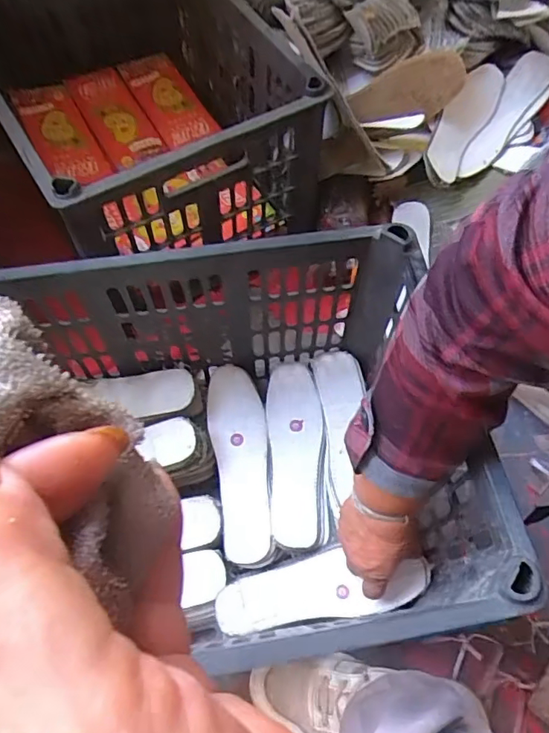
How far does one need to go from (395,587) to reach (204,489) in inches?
9.85

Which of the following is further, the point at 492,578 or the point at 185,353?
the point at 185,353

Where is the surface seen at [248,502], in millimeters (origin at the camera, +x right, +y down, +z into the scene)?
(-32, 168, 642)

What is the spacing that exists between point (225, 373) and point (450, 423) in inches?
14.52

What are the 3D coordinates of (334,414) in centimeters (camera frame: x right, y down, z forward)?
(7.4, 6.0, 64.1)

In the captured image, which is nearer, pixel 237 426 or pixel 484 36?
pixel 237 426

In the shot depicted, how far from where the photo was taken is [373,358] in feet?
2.09

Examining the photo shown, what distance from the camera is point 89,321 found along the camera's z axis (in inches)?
21.57

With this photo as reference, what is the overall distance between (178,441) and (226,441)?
7.3 centimetres

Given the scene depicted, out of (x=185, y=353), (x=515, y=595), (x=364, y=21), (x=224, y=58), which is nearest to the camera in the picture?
(x=515, y=595)

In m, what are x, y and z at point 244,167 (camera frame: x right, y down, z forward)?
(-0.036, -0.239, 0.627)

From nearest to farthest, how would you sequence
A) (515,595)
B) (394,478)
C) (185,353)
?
(515,595)
(394,478)
(185,353)

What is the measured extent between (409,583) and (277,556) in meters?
0.14

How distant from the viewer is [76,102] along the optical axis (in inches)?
35.25

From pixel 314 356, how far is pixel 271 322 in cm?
10.4

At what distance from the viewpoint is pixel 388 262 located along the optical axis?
51.1 centimetres

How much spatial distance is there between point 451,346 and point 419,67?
56.2 cm

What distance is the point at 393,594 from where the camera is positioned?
533mm

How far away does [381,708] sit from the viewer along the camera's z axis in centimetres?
40.3

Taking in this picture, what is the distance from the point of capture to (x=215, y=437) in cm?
64.8

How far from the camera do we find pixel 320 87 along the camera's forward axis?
1.949 feet

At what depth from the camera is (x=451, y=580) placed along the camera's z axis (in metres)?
0.46

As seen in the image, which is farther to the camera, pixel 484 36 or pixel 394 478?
pixel 484 36
